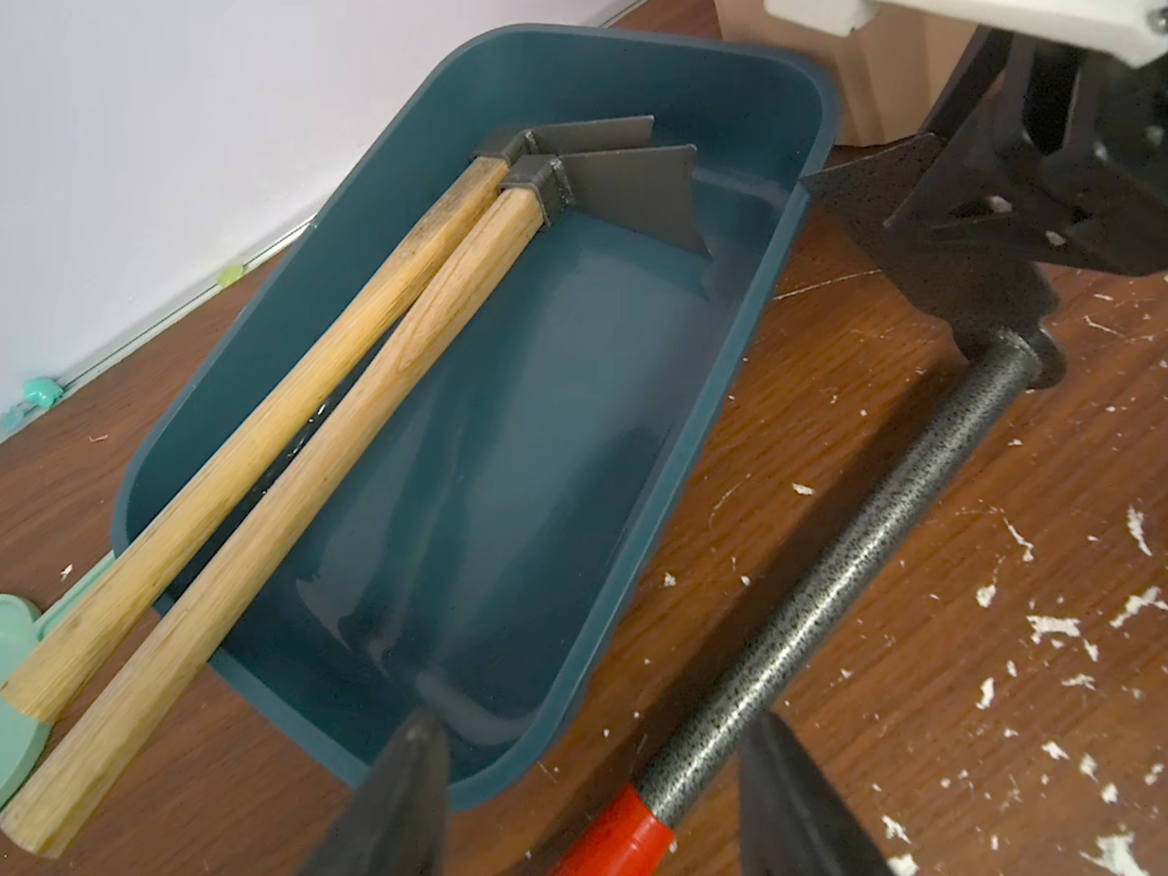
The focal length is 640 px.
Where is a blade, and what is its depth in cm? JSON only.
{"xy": [629, 188], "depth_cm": 36.2}
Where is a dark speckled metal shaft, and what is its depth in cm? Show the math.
Location: (1009, 366)
Edge pixels: (651, 810), (1026, 344)
Size in pixels = sqrt((1026 - 651)**2 + (810 - 344)**2) = 598 px
Actual size ~ 21.9 cm
Distance from the camera = focal length * actual size / size in pixels = 640 * 21.9 / 598 = 23.4 cm
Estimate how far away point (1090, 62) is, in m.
0.150
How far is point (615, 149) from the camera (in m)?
0.368
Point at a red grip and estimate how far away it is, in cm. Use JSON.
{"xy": [624, 844], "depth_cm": 21.5}
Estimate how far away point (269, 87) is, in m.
0.437
